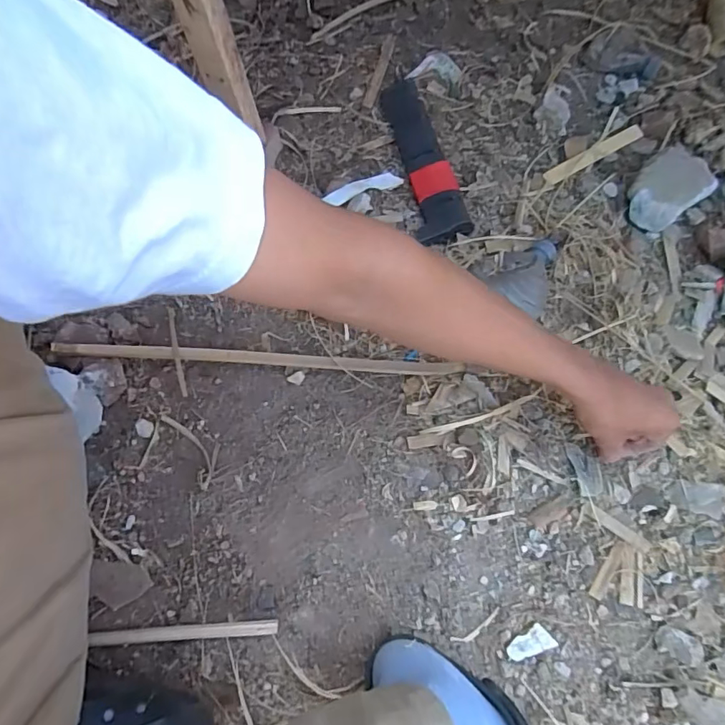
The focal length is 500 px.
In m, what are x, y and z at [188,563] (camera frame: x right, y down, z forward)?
(-0.183, 0.212, 0.528)

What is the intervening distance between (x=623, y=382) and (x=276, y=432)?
0.369 meters

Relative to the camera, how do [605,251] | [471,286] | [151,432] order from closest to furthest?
[471,286], [151,432], [605,251]

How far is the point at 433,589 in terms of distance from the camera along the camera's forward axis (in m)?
0.513

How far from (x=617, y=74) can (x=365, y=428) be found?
2.359ft

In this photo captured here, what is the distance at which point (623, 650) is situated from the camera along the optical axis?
498 mm

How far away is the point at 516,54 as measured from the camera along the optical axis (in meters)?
0.823

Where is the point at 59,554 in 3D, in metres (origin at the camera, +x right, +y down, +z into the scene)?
(-0.188, 0.119, 0.311)

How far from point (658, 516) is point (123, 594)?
0.557 meters

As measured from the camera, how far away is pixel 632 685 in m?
0.483

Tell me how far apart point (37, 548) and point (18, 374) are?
11.7 cm

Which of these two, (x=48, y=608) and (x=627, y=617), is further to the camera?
(x=627, y=617)

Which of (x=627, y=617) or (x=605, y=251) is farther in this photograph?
(x=605, y=251)

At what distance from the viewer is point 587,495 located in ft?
1.799

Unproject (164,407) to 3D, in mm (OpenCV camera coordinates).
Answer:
(-233, 54, 590)

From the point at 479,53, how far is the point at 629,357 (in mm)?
562

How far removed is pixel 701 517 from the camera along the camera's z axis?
535mm

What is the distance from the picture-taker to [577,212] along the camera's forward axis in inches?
27.15

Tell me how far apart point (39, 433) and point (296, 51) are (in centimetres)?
74.8

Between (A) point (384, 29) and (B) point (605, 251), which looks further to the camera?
(A) point (384, 29)

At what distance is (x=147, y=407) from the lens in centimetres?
58.5

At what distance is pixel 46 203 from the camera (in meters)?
0.172

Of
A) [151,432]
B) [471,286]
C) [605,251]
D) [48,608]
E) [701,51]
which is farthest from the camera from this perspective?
[701,51]
